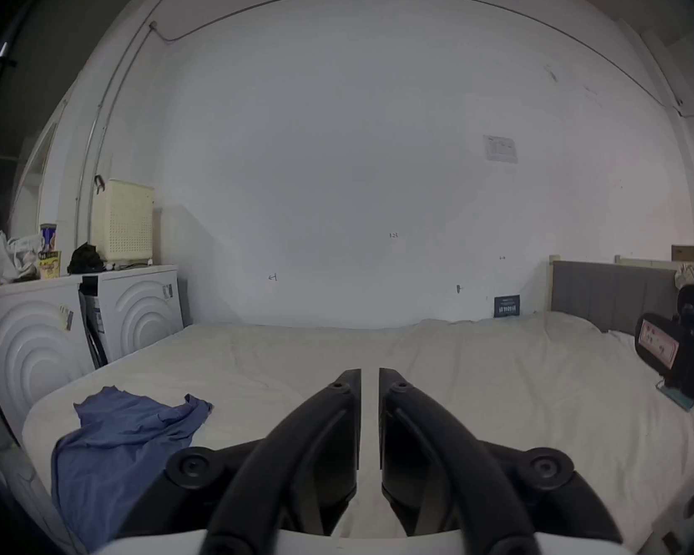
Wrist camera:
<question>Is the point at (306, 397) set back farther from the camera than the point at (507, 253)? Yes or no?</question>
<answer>no</answer>
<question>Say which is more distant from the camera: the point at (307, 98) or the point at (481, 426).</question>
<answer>the point at (307, 98)</answer>
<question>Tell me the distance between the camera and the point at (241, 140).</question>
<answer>1.196 meters</answer>
